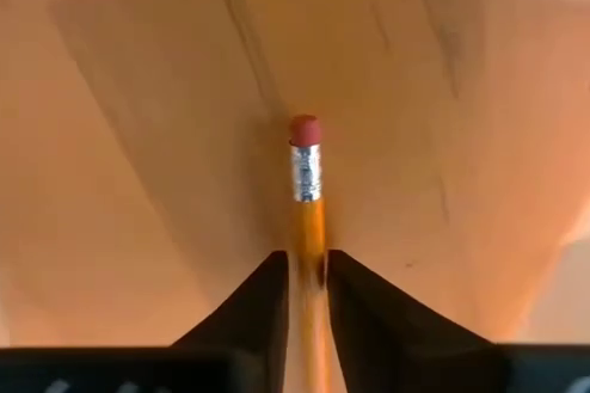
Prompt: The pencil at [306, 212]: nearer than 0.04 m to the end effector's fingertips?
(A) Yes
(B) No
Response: A

